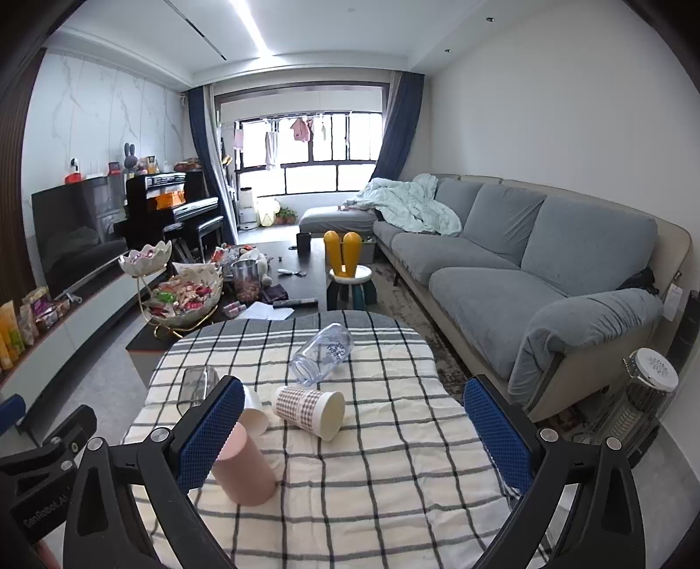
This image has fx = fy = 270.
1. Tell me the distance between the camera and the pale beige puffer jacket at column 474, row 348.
No pale beige puffer jacket in view.
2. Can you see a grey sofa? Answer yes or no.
Yes.
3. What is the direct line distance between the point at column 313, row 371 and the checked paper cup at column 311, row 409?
0.10 m.
